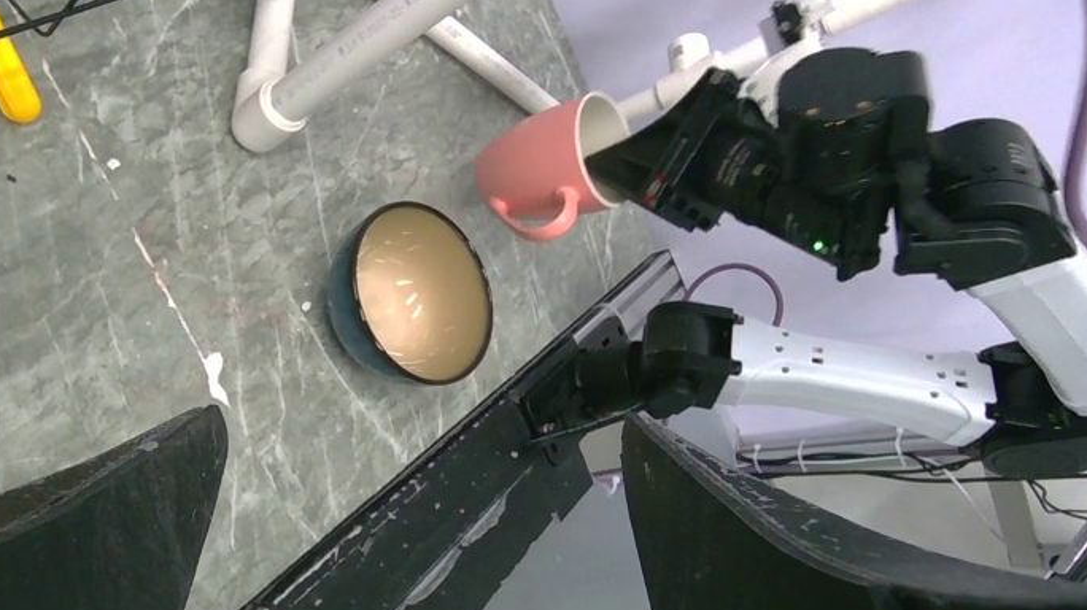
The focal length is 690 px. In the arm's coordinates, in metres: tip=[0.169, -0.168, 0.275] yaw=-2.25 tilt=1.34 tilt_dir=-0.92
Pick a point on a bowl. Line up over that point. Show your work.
Bowl: at (418, 291)
Spot straight below the gripper: (50, 514)
Gap right in the image ≈ 0.214 m
Gap up in the image ≈ 0.181 m
Image right, in the arm's axes = (cos(yaw), sin(yaw)) = (cos(-2.25), sin(-2.25)) = (-0.628, -0.778)
Image up, in the arm's axes = (-sin(yaw), cos(yaw)) = (0.778, -0.628)
Move = gap right · image right + gap up · image up = 0.214 · (-0.628, -0.778) + 0.181 · (0.778, -0.628) = (0.006, -0.280) m
Goal = tip + move = (0.169, -0.168) + (0.006, -0.280) = (0.175, -0.448) m
Distance to move = √(0.006² + (-0.280)²) = 0.280 m
Lined up before the move (within 0.02 m)? 0.280 ≥ 0.02, so no
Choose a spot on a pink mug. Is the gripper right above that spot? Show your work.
Pink mug: at (549, 167)
Spot straight below the gripper: (50, 514)
Gap right in the image ≈ 0.238 m
Gap up in the image ≈ 0.250 m
Image right, in the arm's axes = (cos(yaw), sin(yaw)) = (cos(-2.25), sin(-2.25)) = (-0.628, -0.778)
Image up, in the arm's axes = (-sin(yaw), cos(yaw)) = (0.778, -0.628)
Move = gap right · image right + gap up · image up = 0.238 · (-0.628, -0.778) + 0.250 · (0.778, -0.628) = (0.045, -0.342) m
Goal = tip + move = (0.169, -0.168) + (0.045, -0.342) = (0.214, -0.510) m
Distance to move = √(0.045² + (-0.342)²) = 0.345 m
Lined up (within 0.02 m)? 0.345 ≥ 0.02, so no
